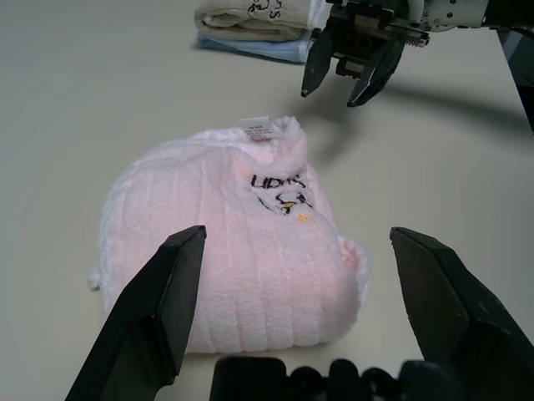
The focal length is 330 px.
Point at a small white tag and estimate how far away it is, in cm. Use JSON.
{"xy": [259, 129], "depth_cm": 24.7}
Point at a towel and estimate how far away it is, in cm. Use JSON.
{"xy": [284, 280], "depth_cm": 16.4}
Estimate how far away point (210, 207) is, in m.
0.19
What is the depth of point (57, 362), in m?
0.19
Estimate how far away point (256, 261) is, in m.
0.17
